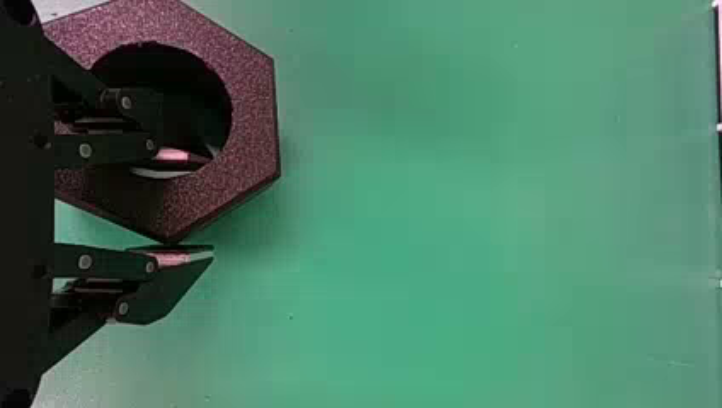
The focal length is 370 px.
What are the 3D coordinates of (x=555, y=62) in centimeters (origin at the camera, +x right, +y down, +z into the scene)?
(16.2, -12.3, 30.7)

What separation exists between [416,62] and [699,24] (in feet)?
1.270

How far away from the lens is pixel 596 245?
0.297 meters

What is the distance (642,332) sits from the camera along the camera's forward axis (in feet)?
1.002

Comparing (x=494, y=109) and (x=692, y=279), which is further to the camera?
(x=692, y=279)

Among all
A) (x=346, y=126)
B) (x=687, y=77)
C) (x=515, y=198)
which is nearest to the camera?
(x=346, y=126)

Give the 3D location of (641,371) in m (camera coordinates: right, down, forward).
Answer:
(0.228, 0.135, 0.298)

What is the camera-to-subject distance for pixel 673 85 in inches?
14.61

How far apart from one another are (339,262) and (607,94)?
0.292 m

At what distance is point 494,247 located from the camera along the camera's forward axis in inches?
10.12

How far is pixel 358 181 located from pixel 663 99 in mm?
343

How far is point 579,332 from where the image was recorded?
0.278 meters

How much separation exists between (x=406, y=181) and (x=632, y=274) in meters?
0.227

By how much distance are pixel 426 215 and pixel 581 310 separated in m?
0.154

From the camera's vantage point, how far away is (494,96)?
0.275m

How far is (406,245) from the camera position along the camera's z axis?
0.230 m

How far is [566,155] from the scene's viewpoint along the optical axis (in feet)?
0.973

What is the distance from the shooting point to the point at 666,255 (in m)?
0.332

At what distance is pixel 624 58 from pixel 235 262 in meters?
0.388

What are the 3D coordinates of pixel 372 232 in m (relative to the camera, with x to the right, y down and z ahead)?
(0.006, 0.015, 0.223)

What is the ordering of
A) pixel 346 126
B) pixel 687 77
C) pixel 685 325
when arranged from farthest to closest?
1. pixel 687 77
2. pixel 685 325
3. pixel 346 126

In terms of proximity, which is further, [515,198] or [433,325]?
[515,198]

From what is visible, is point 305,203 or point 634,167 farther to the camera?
point 634,167
